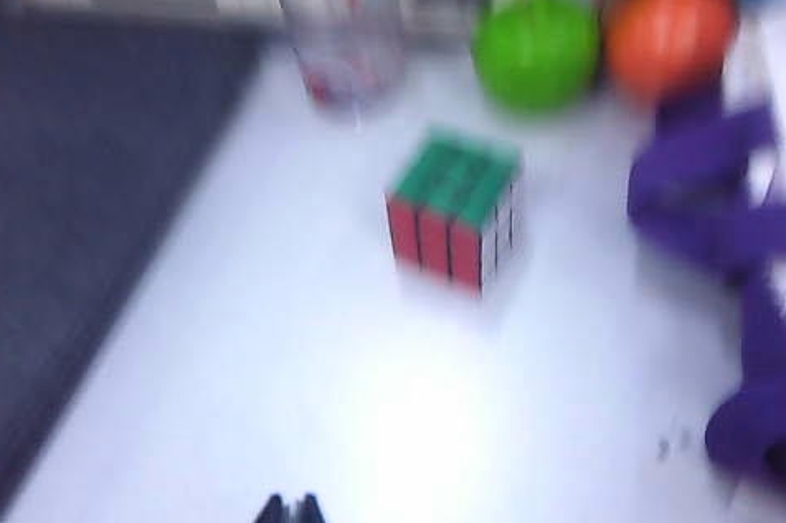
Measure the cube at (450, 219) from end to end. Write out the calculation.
Real size ≈ 7.8 cm
Edges: (438, 274), (469, 140)
Size in the image = √((469 − 438)² + (274 − 140)²) = 138 px
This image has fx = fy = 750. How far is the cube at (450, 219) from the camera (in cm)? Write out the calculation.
Distance from the camera = focal length × real size ÷ size in the image = 750 × 7.8 ÷ 138 = 42.4 cm
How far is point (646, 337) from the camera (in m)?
0.40
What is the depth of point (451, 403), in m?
0.39
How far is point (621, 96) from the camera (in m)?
0.52
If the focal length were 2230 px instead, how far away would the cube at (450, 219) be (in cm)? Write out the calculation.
Distance from the camera = focal length × real size ÷ size in the image = 2230 × 7.8 ÷ 138 = 126.0 cm
